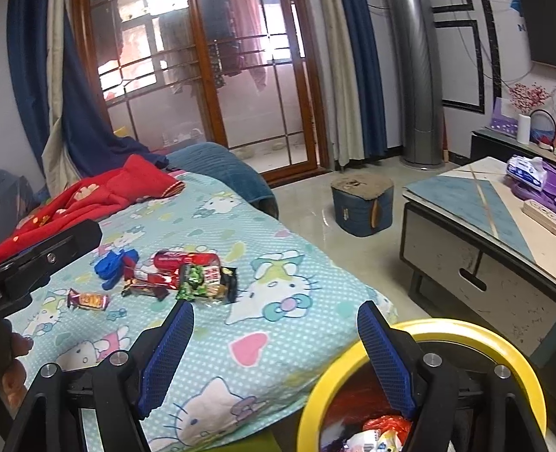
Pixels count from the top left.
Of the two, the glossy tiled floor at column 312, row 216 and the small blue stool at column 362, row 203, which is closest to the camera?
Options: the glossy tiled floor | the small blue stool
Answer: the small blue stool
How far back from the lens is the coffee table at column 473, row 212?
Options: 4.39 metres | 0.60 metres | 2.26 metres | 1.17 metres
Answer: 0.60 metres
The spot at column 120, row 113: more than 0.79 metres from the lens or not?
Options: Yes | No
Answer: Yes
Depth reading at the spot at column 374, row 241?
Options: 1.29 metres | 2.00 metres
Answer: 1.29 metres
Which one is more distant from the lens: the spot at column 213, row 387 or the tall silver cylindrical air conditioner at column 414, row 68?
Options: the spot at column 213, row 387 | the tall silver cylindrical air conditioner at column 414, row 68
Answer: the tall silver cylindrical air conditioner at column 414, row 68
Depth to the spot at column 320, row 132, please.
Options: 2.15 metres | 1.00 metres
Answer: 2.15 metres
